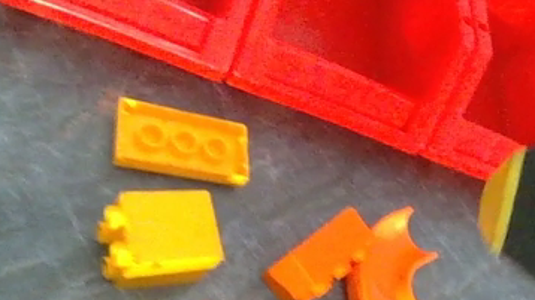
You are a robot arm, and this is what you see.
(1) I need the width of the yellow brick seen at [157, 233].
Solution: Around 0.051 meters, I'd say.
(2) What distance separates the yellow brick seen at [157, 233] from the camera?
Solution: Estimated at 0.236 meters.
